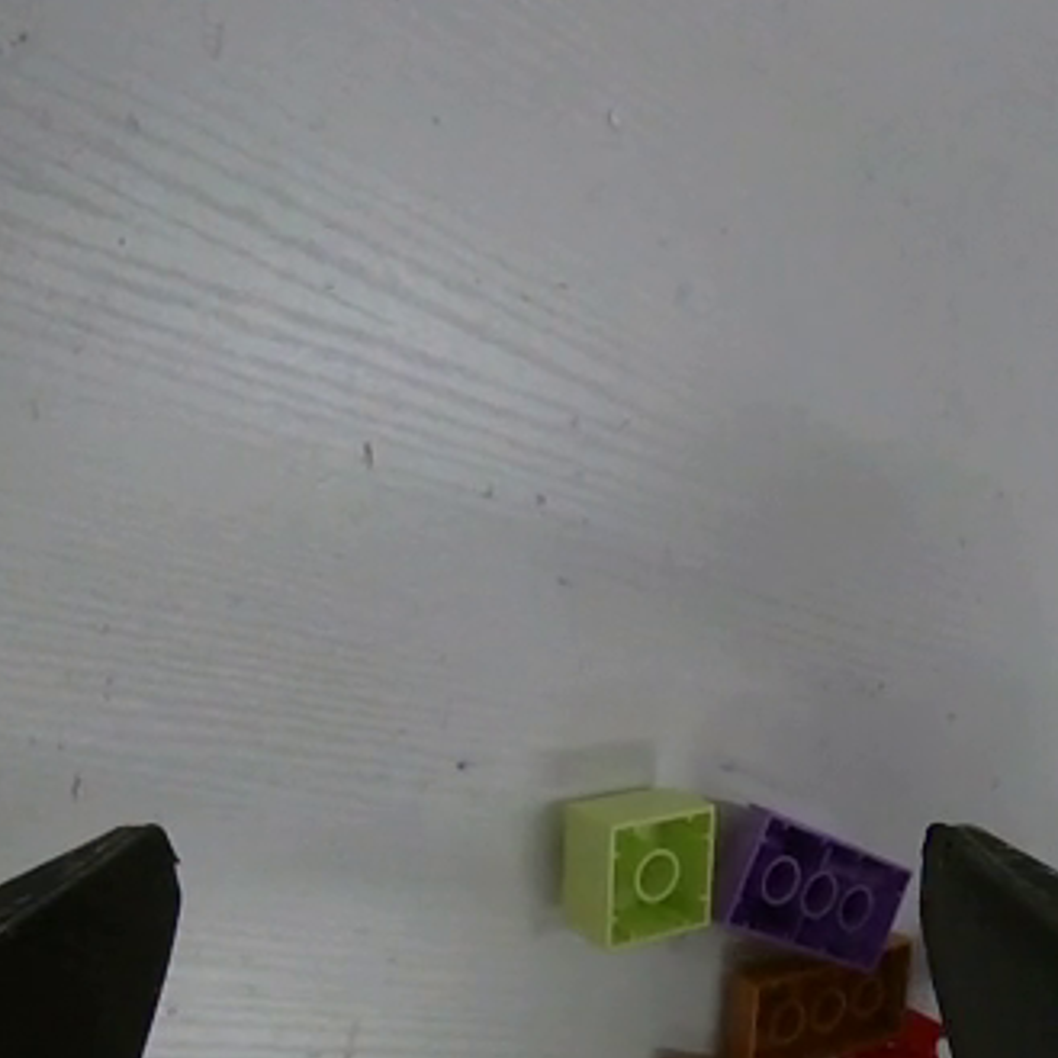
If this photo were rotated a quarter turn clockwise, which part would the purple lego at column 795, row 889 end up in, bottom or top?
(A) bottom
(B) top
(A)

Starting from the middle of the photo, should the arm slide left or right to avoid the purple lego at column 795, row 889?
(A) left
(B) right
(A)

